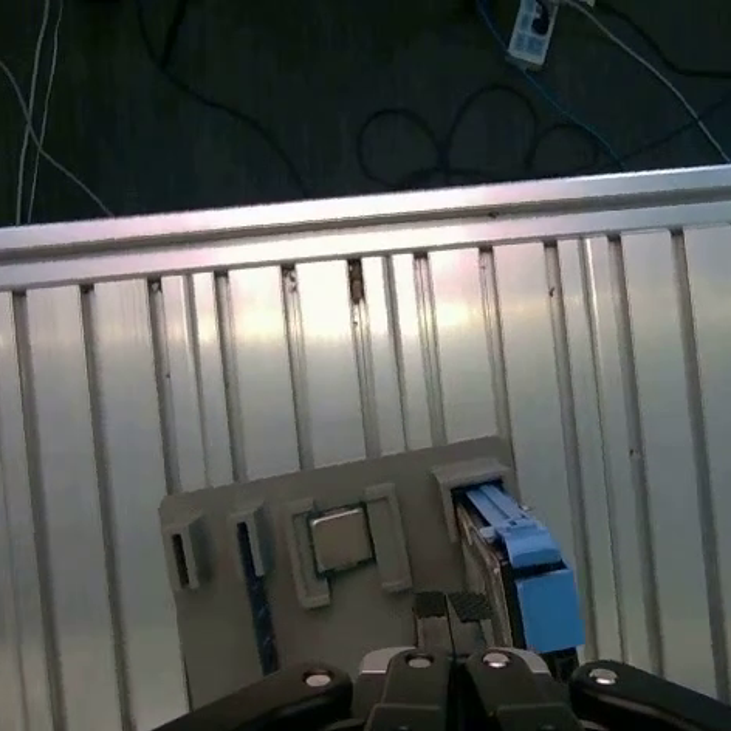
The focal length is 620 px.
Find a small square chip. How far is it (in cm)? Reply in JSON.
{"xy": [338, 539], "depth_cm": 34.8}
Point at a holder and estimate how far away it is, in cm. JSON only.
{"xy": [228, 621], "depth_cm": 35.4}
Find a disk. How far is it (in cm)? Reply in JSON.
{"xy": [513, 578], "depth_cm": 21.1}
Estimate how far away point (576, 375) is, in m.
0.374
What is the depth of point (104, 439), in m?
0.365
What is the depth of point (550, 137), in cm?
123.0
